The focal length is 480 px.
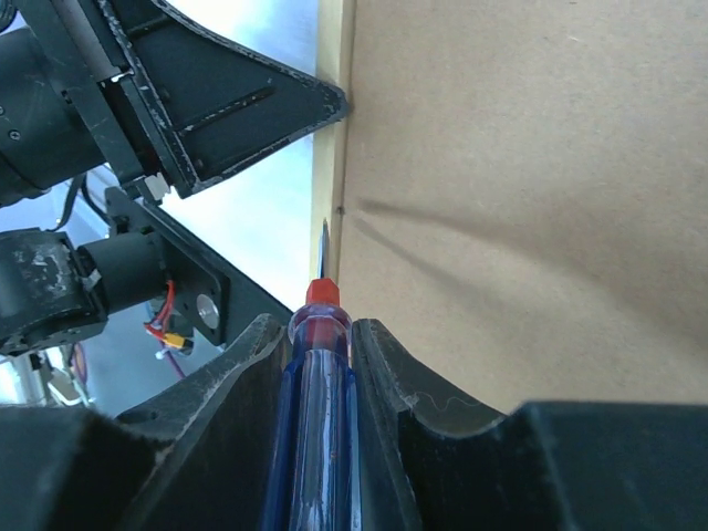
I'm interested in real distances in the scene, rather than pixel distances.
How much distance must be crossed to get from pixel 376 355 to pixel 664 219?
0.364ft

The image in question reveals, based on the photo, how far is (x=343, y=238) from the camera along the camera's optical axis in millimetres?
256

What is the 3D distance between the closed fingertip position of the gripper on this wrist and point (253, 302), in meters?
0.21

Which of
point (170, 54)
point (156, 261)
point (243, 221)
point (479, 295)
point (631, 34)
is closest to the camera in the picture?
point (631, 34)

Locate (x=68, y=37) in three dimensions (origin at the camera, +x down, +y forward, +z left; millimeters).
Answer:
(-77, 154, 96)

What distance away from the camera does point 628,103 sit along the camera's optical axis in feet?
0.50

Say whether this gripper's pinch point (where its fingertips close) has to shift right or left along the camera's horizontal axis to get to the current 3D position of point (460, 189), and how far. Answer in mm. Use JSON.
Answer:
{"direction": "right", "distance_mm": 55}

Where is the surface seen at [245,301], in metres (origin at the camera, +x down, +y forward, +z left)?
(0.027, 0.359, 0.082)

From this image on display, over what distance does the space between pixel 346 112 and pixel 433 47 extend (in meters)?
0.05

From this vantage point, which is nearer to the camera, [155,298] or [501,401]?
[501,401]

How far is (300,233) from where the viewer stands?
0.944ft

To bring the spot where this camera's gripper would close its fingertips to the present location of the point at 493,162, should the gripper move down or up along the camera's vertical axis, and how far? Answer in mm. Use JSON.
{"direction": "up", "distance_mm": 58}

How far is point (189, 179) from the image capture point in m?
0.19

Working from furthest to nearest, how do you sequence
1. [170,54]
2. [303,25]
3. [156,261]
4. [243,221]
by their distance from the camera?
[156,261] → [243,221] → [303,25] → [170,54]

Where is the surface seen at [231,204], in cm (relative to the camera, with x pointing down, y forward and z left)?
(-4.3, 33.0, 8.5)

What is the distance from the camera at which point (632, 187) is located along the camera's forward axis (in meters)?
0.16

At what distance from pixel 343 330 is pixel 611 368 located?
112 millimetres

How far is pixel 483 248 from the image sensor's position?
202 millimetres

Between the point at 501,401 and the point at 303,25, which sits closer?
the point at 501,401

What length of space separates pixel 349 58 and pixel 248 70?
0.05m

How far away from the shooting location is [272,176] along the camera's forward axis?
0.949ft

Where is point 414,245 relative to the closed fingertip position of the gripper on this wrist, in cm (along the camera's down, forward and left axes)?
(-2.8, 7.7, -3.9)

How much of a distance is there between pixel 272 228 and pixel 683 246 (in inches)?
8.56

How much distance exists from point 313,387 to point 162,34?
0.483ft

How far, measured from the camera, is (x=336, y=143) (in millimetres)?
234

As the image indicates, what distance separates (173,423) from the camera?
0.104ft

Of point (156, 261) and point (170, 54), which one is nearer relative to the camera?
point (170, 54)
